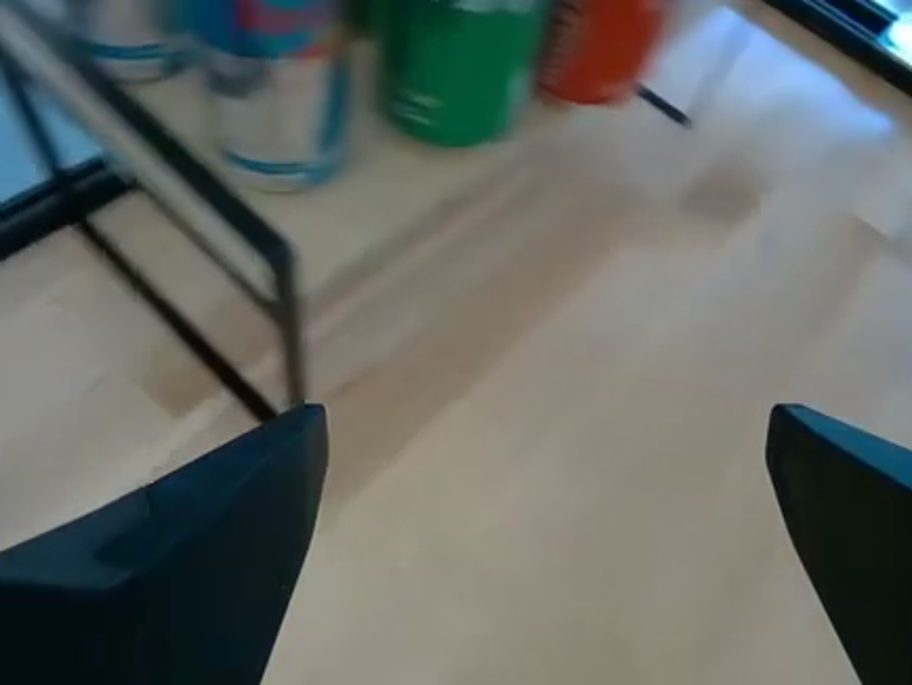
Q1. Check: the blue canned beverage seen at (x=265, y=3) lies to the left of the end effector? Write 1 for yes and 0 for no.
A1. 1

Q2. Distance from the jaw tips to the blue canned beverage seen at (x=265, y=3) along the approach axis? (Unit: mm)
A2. about 118 millimetres

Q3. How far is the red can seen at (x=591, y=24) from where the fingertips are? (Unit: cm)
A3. about 22.3 centimetres

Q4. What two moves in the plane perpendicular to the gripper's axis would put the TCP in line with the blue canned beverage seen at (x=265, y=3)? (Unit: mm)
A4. 72 millimetres to the left, then 73 millimetres up

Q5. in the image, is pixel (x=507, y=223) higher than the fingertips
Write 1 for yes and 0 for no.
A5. 1

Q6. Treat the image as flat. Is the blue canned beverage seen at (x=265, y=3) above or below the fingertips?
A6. above

